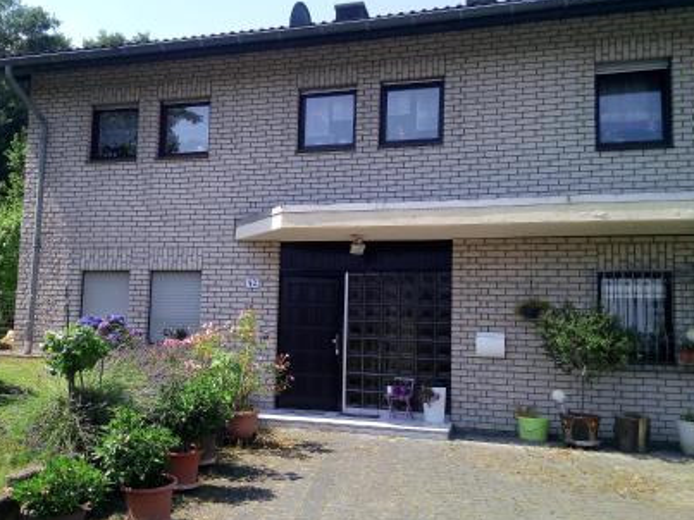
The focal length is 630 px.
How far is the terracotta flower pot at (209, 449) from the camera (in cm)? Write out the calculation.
Edge pixels: (209, 434), (208, 465)
Physical size ≈ 34.0 cm
Size in pixels = √((209 - 208)² + (465 - 434)²) = 31 px
Distance from the camera = focal length × physical size / size in pixels = 630 × 34.0 / 31 = 691.0 cm
